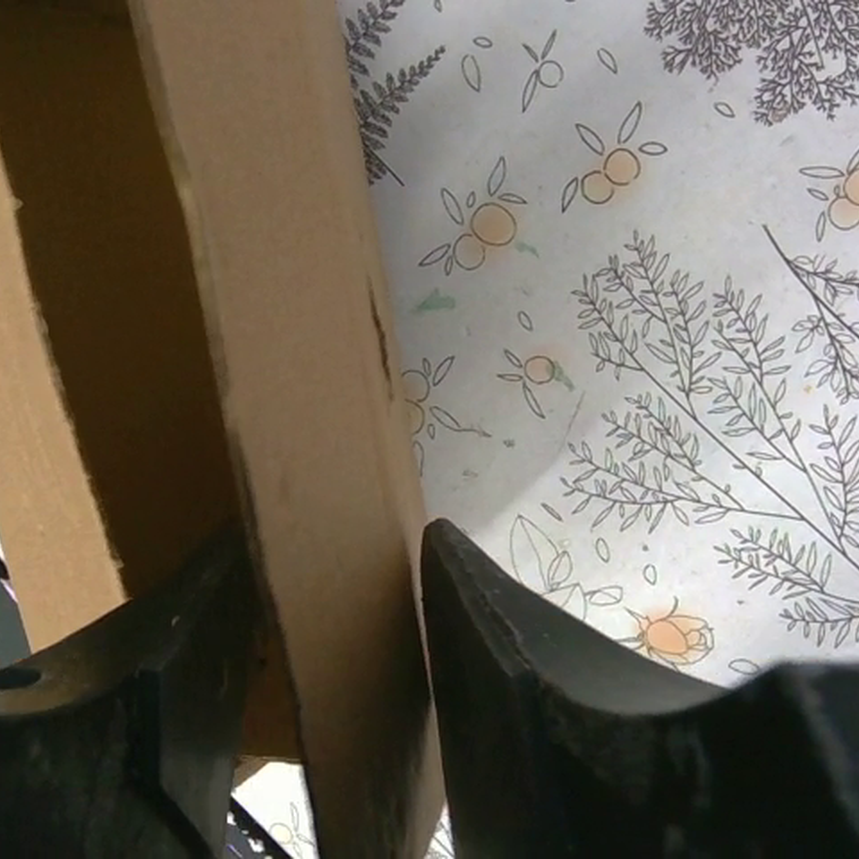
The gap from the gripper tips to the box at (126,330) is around 2 inches.
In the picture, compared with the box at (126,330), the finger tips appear lower.
